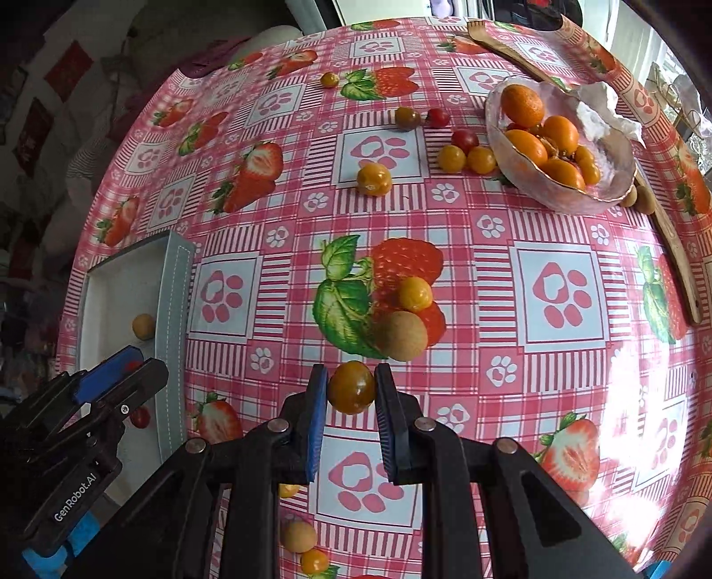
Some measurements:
What is the true 3D distance from pixel (522, 322) to pixel (280, 174)?
A: 223 millimetres
B: 312 millimetres
Answer: A
Can you tell how far pixel (280, 174) is from the camera?
A: 51 millimetres
B: 220 millimetres
C: 105 millimetres
Answer: B
distance from camera to pixel (438, 313)?
A: 158 millimetres
B: 299 millimetres
Answer: A
What's the distance to pixel (522, 322) from the camera position?
A: 34 millimetres
B: 16 millimetres
C: 142 millimetres
D: 69 millimetres
Answer: C
